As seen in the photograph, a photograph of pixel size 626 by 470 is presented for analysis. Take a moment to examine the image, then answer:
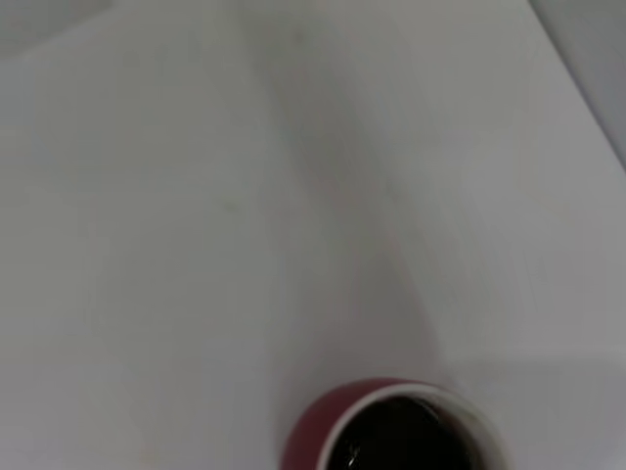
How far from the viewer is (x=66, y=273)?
307 millimetres

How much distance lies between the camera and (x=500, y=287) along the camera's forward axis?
34.6 centimetres

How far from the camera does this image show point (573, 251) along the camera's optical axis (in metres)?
0.36

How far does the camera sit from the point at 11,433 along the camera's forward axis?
27.9 centimetres

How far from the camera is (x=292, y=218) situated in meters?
0.34

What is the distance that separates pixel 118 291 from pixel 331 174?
0.14 m

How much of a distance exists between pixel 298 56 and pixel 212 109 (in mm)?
67

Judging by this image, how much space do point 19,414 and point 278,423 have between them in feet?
0.40

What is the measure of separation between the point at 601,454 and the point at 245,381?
0.647ft

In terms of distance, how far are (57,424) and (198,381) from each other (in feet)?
0.22

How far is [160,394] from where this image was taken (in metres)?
0.30

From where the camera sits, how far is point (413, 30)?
39.5 centimetres

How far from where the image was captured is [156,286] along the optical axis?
12.30 inches

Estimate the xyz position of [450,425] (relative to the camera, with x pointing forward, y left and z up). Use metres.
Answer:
(0.316, -0.069, -0.100)

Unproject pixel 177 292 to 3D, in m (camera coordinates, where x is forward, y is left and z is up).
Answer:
(0.313, 0.075, -0.030)

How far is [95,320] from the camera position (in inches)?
11.88

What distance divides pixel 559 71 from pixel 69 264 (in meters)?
0.33

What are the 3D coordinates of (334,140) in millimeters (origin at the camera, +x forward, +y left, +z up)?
(359, -9, 58)
